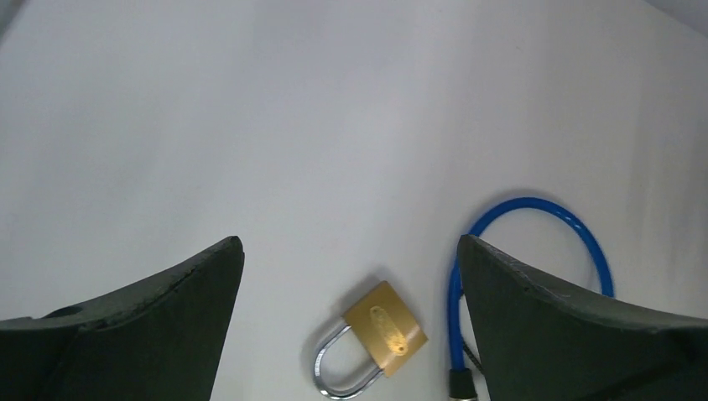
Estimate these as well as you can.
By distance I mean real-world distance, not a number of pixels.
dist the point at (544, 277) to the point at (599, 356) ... 0.040 meters
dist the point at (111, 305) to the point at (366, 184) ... 0.278 meters
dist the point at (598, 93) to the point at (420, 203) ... 0.296 meters
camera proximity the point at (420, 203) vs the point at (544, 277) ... The point at (544, 277)
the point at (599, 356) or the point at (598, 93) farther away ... The point at (598, 93)
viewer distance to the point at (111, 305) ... 0.079 meters
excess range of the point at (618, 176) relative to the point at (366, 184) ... 0.087 meters
